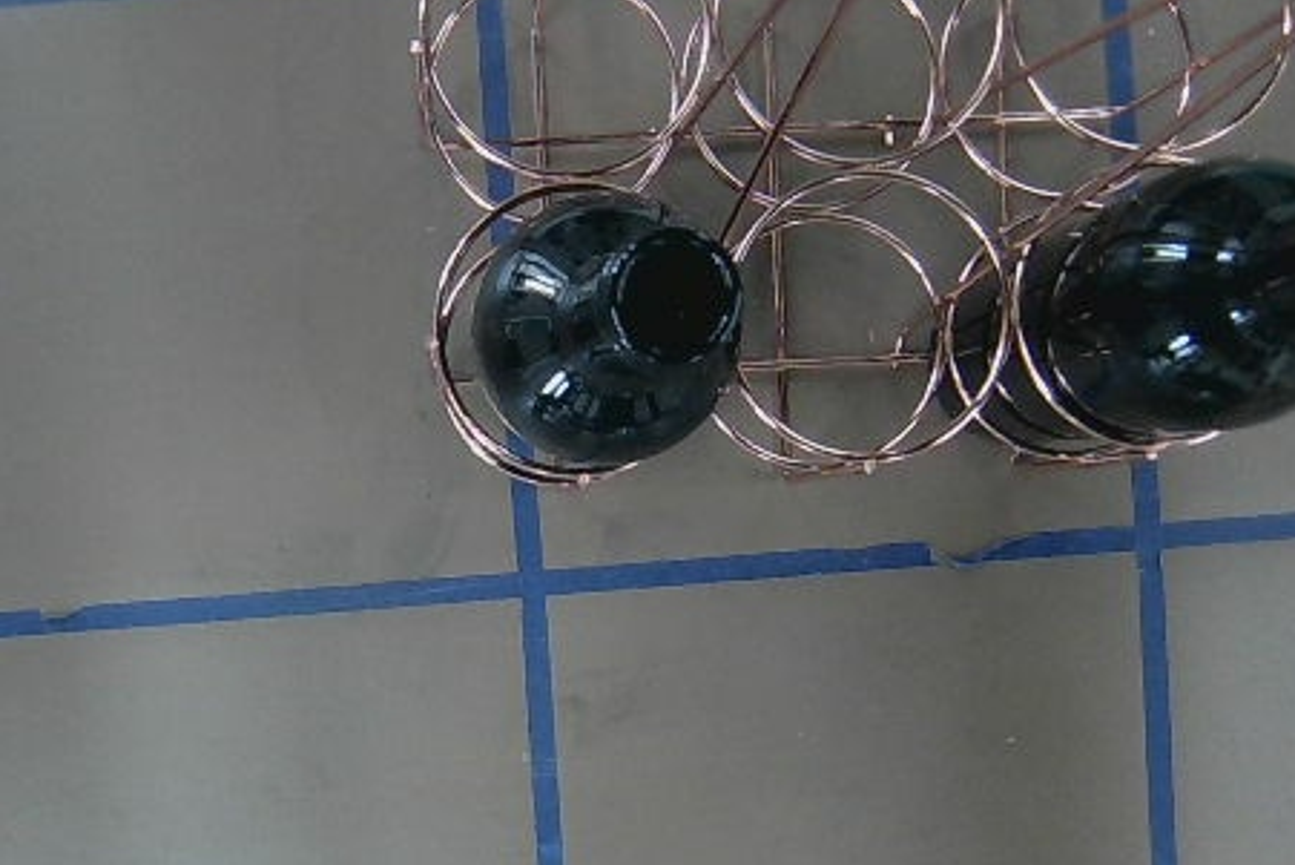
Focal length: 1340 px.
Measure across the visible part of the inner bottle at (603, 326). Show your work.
Actual size ≈ 7.0 cm
Opposite edges: (513, 236), (700, 423)
Apparent size = √((700 − 513)² + (423 − 236)²) = 264 px
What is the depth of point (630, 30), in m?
0.51
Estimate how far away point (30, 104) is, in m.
0.51
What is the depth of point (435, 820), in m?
0.52
